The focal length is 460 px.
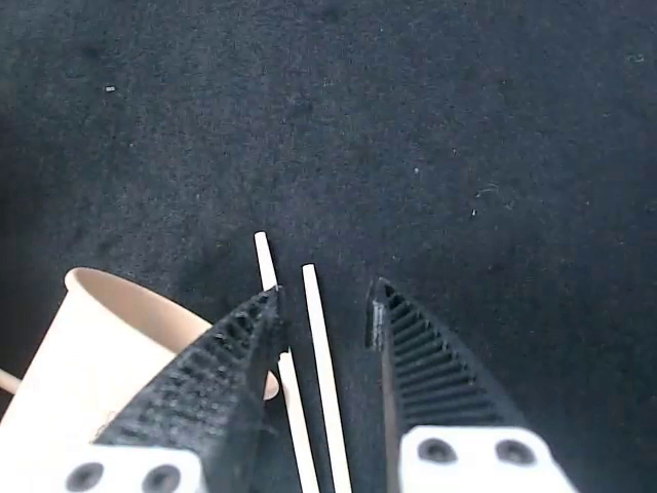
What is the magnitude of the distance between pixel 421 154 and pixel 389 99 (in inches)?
1.12

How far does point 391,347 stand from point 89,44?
0.680ft

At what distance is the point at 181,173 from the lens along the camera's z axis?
20.2 centimetres

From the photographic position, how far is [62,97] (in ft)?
0.713

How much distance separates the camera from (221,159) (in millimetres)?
202

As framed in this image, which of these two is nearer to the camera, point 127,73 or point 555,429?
point 555,429

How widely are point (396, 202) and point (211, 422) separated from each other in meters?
0.125

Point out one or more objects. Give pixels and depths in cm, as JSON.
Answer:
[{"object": "cup", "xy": [92, 361], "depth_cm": 11.8}]

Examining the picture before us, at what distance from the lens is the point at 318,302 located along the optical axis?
0.602 feet

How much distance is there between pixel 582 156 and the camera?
0.186m

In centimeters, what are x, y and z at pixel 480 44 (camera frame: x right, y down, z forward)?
(6.8, -8.3, 20.0)

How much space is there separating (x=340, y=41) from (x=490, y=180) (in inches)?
3.54

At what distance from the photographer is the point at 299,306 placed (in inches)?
7.28

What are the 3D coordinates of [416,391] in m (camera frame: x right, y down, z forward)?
(0.019, 0.031, 0.094)

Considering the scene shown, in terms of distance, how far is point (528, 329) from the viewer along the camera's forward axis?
17.4 cm

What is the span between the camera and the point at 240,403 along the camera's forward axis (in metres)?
0.093

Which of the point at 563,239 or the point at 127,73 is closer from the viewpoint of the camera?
the point at 563,239
